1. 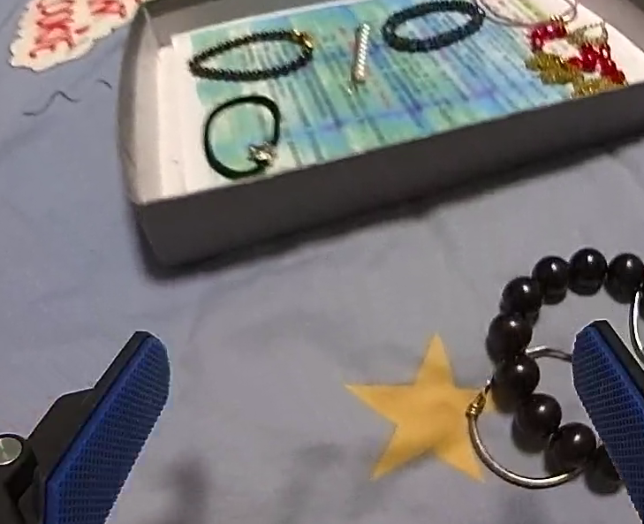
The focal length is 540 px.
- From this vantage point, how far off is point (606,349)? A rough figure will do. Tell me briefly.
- 4 inches.
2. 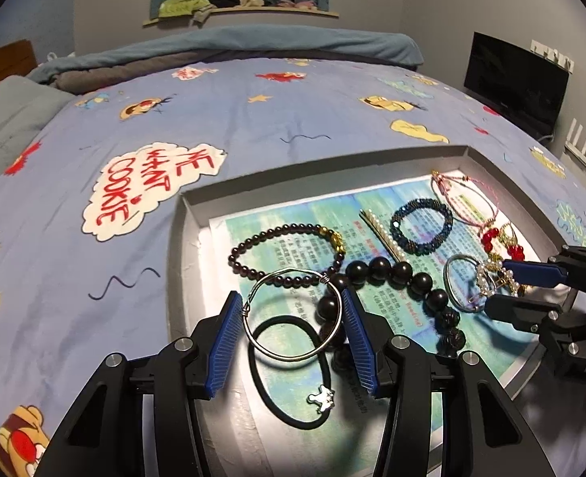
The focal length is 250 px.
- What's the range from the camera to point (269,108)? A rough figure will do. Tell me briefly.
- Somewhere near 14 inches.
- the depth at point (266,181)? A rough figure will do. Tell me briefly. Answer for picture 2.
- 7 inches from the camera.
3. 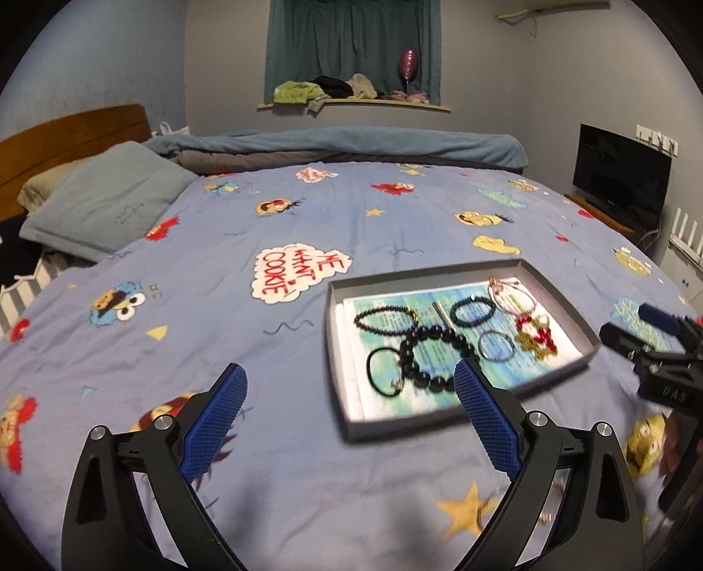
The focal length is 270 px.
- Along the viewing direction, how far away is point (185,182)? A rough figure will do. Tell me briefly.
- That's 33 inches.
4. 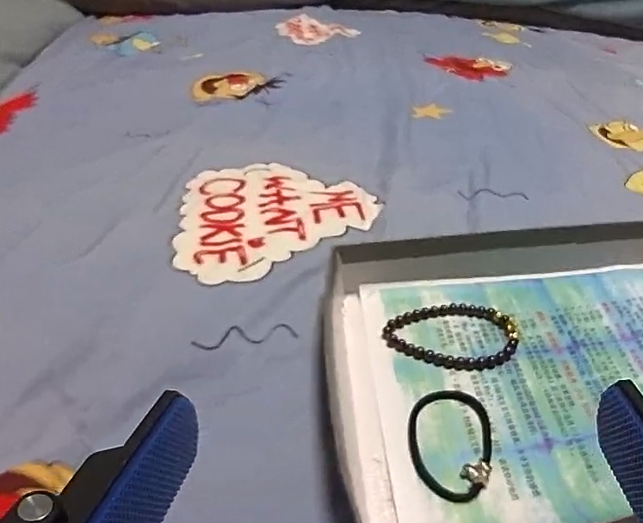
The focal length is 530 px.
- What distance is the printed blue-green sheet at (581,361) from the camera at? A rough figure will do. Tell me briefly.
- Somewhere near 10 inches.
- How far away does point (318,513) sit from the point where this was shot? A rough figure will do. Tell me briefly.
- I'd say 8 inches.
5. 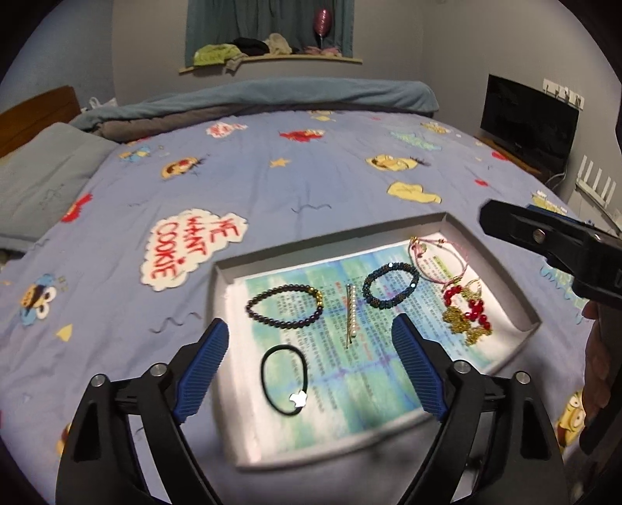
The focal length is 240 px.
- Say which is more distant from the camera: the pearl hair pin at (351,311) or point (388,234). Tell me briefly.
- Point (388,234) is deeper.
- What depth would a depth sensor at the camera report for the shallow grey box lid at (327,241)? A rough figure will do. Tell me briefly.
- It's roughly 10 inches from the lens.
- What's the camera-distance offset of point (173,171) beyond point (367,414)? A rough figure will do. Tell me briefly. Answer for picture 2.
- 5 inches more distance.
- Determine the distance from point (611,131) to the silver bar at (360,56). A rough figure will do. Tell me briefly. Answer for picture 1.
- 6 inches
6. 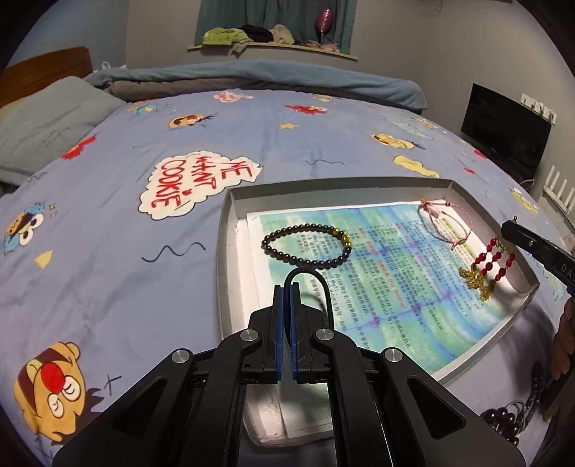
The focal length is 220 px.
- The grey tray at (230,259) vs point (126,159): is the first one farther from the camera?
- No
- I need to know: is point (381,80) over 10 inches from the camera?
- Yes
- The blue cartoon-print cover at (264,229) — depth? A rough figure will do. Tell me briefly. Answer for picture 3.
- 21 inches from the camera.
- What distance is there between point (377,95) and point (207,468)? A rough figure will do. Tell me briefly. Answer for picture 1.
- approx 8 inches
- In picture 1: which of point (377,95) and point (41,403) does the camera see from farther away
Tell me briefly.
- Point (377,95) is more distant.
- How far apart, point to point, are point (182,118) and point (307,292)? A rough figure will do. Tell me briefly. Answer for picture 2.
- Around 13 inches.
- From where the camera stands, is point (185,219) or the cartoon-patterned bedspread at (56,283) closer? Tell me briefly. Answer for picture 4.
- Looks like the cartoon-patterned bedspread at (56,283).
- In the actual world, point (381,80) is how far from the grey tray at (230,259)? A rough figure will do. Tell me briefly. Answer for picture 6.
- It's about 48 inches.
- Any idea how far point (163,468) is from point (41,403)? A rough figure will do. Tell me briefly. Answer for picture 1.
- Around 2 inches, point to point.
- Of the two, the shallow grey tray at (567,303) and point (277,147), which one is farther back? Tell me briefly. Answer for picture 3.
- point (277,147)
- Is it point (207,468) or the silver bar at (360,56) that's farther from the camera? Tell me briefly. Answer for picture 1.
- Probably the silver bar at (360,56).
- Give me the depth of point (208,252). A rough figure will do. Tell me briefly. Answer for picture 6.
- Maybe 7 inches.
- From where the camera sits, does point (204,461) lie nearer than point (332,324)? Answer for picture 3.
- Yes
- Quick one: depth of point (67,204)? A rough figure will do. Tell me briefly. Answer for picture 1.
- Somewhere near 9 inches.
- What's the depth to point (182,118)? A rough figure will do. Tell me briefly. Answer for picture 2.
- Estimated at 13 inches.
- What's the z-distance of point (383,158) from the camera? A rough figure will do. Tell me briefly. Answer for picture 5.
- Roughly 19 inches from the viewpoint.
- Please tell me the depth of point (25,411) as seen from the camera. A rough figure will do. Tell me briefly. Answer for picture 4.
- Close to 9 inches.
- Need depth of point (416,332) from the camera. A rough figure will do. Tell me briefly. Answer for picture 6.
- It's about 5 inches away.
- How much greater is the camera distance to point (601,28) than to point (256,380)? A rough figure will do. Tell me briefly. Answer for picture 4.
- 28 inches behind.
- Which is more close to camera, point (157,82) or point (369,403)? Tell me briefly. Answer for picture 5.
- Point (369,403) is nearer the lens.
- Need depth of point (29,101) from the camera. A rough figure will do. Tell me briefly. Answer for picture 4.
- 23 inches.
